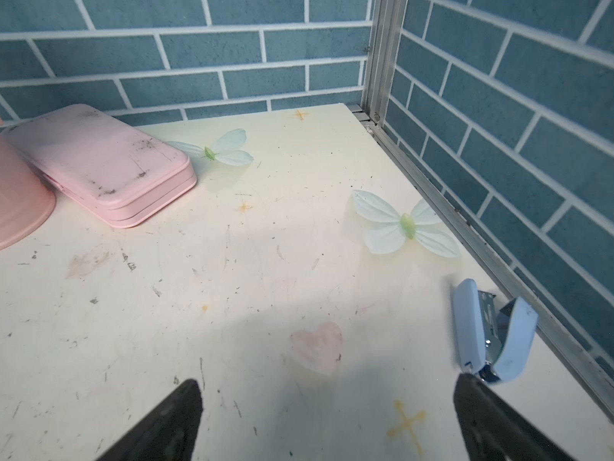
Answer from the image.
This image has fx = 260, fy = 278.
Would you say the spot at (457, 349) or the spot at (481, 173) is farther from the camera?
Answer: Given the spot at (457, 349) and the spot at (481, 173), the farther one from the lens is the spot at (481, 173).
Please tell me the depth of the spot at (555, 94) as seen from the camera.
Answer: The estimated depth of the spot at (555, 94) from the camera is 20.4 centimetres.
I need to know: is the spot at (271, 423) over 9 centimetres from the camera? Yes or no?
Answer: yes
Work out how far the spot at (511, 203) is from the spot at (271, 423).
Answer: Between the spot at (511, 203) and the spot at (271, 423), the distance is 28.7 centimetres.
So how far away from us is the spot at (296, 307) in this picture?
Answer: The distance between the camera and the spot at (296, 307) comes out to 19.4 centimetres.
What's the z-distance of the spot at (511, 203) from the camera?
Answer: From the lens, the spot at (511, 203) is about 25.6 centimetres away.
